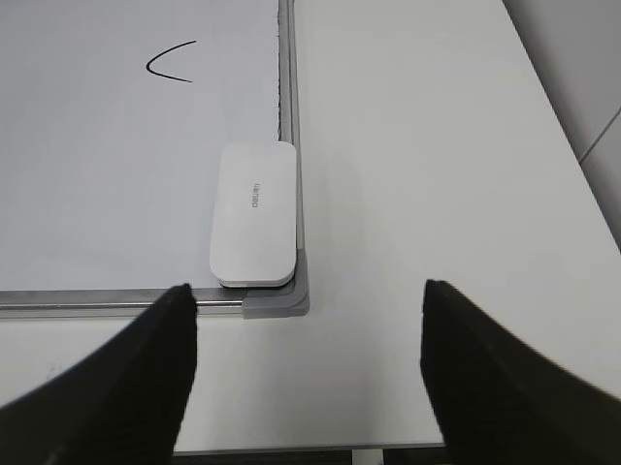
Q1. Checking alignment with the grey corner cap at (277, 302): does the arm go left or right?
A1. Easy: left.

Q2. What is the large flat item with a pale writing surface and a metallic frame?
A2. A whiteboard.

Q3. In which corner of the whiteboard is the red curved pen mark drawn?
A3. The curved pen mark on the whiteboard is black, not red, and it is near the top of the visible area rather than in a corner.

Q4. how far is the eraser at (255, 214) in front of gripper along the direction its pointing
[centimetres]
A4. Estimated 21.7 centimeters.

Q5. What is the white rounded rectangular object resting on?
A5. It is resting on the lower right corner of the whiteboard.

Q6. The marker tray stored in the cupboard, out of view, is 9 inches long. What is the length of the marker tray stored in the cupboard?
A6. 9 inches.

Q7. Tell me how far into the scene the grey corner cap at (277, 302) sits, measured from the camera. [centimetres]
A7. It's about 32.4 centimeters away.

Q8. teleop check: sideways distance from claw to the eraser at (255, 214) (centimetres)?
A8. Just about 3.4 centimeters to the left.

